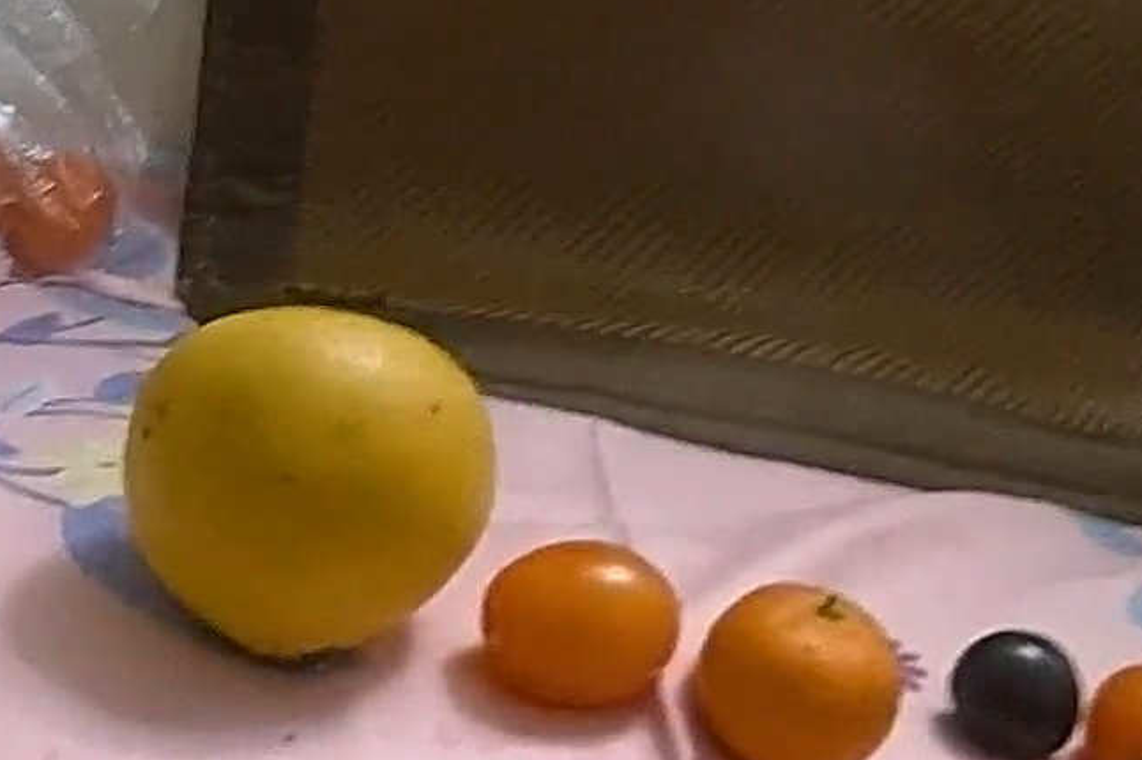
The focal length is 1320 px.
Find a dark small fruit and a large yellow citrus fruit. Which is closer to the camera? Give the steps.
Dark small fruit: at (1015, 690), depth ≈ 25.9 cm
Large yellow citrus fruit: at (308, 458), depth ≈ 20.2 cm
Depths: 20.2 < 25.9
Closer to the camera: large yellow citrus fruit
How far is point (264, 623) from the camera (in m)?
0.21
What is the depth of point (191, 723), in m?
0.20
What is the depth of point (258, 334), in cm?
20.7
